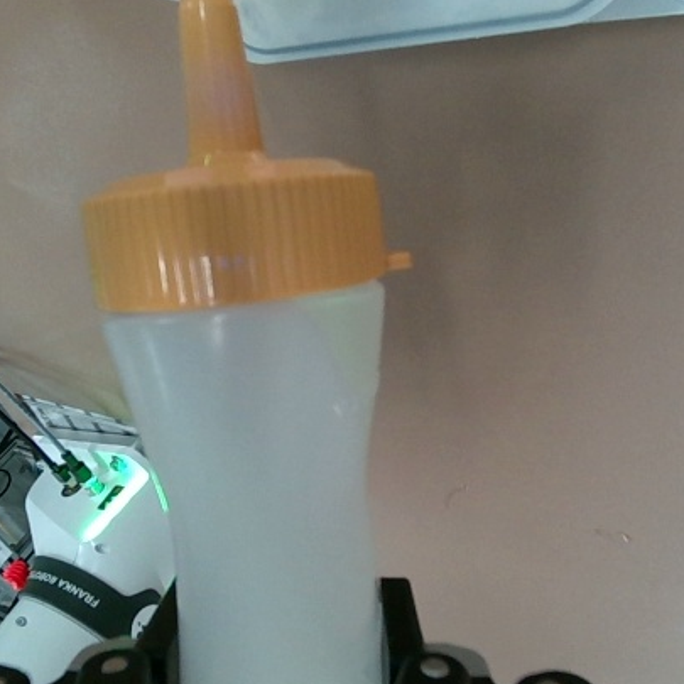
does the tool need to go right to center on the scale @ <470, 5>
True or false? true
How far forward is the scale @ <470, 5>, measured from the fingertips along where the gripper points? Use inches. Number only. 2
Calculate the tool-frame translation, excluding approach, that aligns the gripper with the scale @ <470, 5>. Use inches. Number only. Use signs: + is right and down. [2, -7]
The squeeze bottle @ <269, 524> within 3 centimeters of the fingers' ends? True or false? false
